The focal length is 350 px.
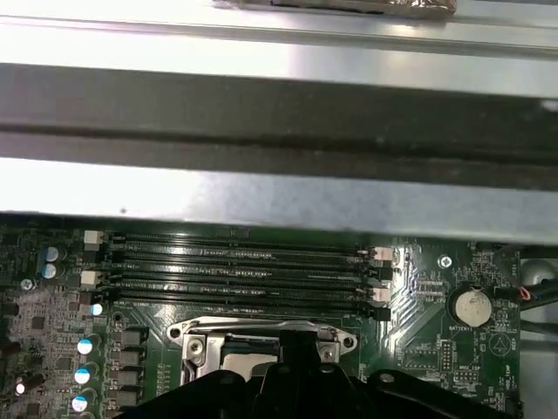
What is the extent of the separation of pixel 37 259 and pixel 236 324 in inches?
4.54

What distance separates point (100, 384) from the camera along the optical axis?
183 millimetres

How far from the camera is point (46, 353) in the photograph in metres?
0.184

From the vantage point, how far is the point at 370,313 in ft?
0.585

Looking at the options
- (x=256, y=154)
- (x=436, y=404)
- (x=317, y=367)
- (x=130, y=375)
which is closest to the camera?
(x=256, y=154)

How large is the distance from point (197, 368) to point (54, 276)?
0.091 meters

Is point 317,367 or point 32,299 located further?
point 32,299

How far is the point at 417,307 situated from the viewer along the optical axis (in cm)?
19.0

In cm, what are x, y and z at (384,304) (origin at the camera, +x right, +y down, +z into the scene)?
(5.7, 4.8, 18.2)

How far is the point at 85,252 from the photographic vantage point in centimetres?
17.3

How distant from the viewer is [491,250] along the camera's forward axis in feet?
0.632

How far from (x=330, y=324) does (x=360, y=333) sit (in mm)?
18

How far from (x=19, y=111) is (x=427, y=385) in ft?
0.378

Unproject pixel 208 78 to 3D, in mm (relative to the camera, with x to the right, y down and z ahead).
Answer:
(-9, -17, 43)

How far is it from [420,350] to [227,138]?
0.617 ft

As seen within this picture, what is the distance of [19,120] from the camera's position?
0.138ft

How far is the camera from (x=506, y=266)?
0.628 ft

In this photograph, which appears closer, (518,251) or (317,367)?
(317,367)

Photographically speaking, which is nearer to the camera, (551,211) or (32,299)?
(551,211)

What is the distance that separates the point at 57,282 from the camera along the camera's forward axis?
18.7 cm

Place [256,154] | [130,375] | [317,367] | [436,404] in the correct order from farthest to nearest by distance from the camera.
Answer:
1. [130,375]
2. [317,367]
3. [436,404]
4. [256,154]

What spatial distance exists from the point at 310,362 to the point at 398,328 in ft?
0.278

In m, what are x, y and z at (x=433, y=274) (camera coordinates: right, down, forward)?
(0.087, 0.034, 0.191)
